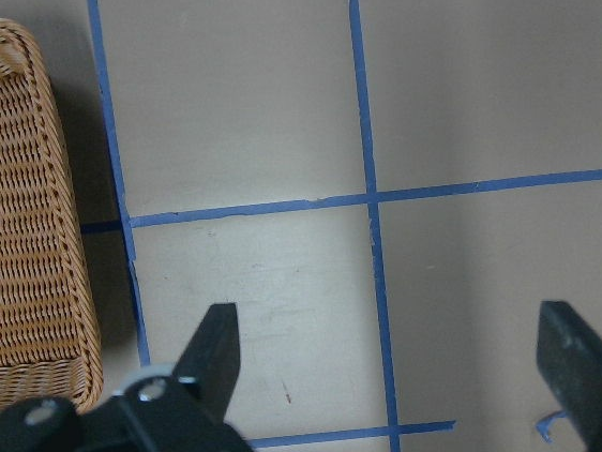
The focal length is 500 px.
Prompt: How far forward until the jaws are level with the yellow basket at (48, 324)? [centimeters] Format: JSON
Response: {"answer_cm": 27.6}

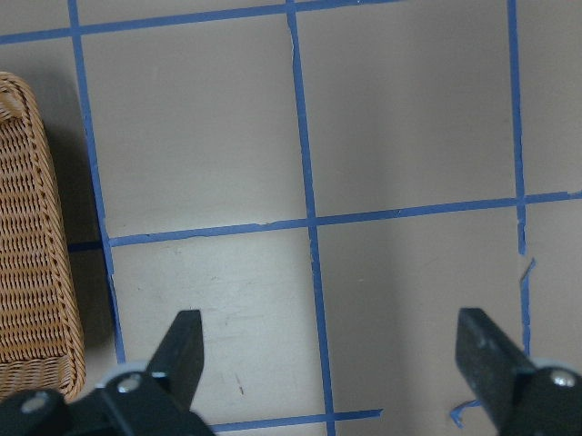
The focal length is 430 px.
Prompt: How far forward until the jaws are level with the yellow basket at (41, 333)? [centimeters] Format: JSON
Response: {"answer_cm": 28.2}

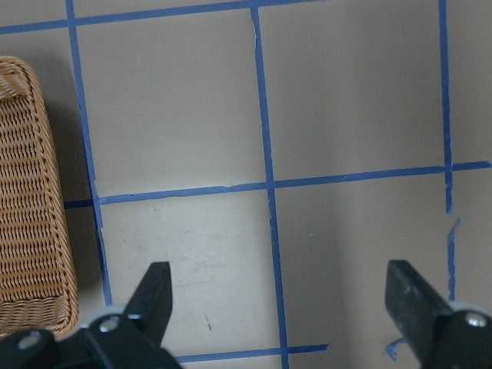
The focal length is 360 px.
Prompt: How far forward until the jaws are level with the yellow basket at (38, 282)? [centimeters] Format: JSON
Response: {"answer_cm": 28.5}

